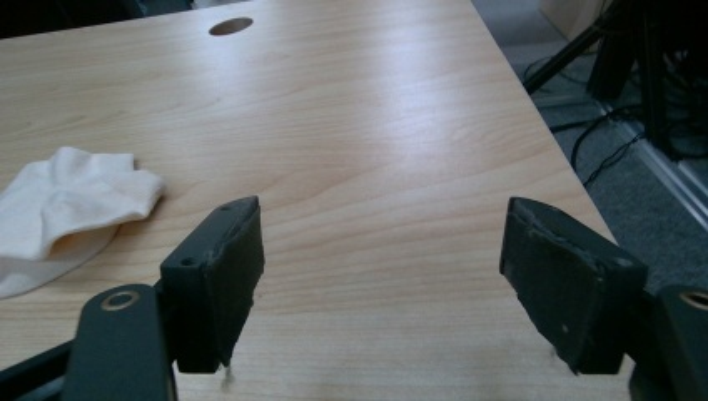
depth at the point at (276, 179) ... 215 mm
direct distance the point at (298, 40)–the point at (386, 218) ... 268 mm
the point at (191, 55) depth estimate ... 381 mm
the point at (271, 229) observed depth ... 186 mm
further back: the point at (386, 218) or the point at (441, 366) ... the point at (386, 218)
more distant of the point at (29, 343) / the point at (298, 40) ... the point at (298, 40)
